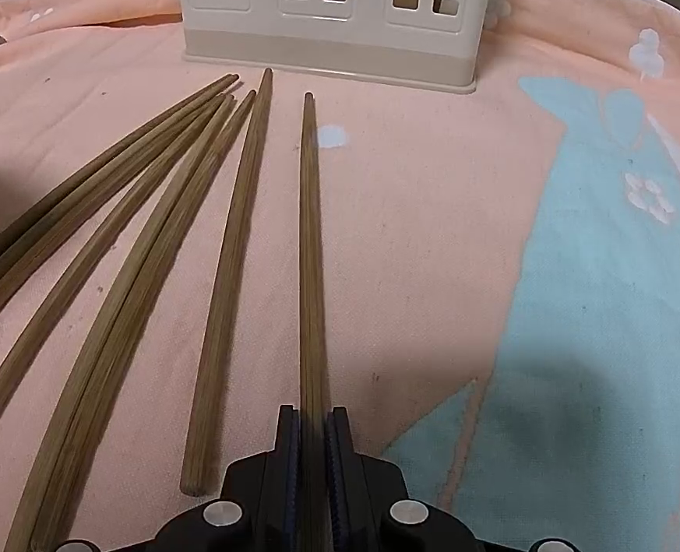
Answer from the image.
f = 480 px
1. What's the depth to the spot at pixel (157, 161)?
A. 4.7 in
B. 13.5 in
C. 8.0 in
C. 8.0 in
2. Which is at less depth: the towel at (424, 209) or the spot at pixel (449, 19)?
A. the spot at pixel (449, 19)
B. the towel at (424, 209)
B. the towel at (424, 209)
3. Please give distance of the towel at (424, 209) from the spot at pixel (256, 84).
A. 10.7 in
B. 5.3 in
C. 7.5 in
D. 3.7 in
B. 5.3 in
4. How far is the spot at pixel (429, 58) located from the spot at pixel (543, 168)?
A. 3.7 in
B. 5.5 in
A. 3.7 in
5. How far is the spot at pixel (263, 127) from where the picture was taken?
A. 4.0 in
B. 8.7 in
B. 8.7 in
6. For the spot at pixel (543, 168) and the spot at pixel (256, 84), whose distance to the camera is larger?
A. the spot at pixel (256, 84)
B. the spot at pixel (543, 168)
A. the spot at pixel (256, 84)
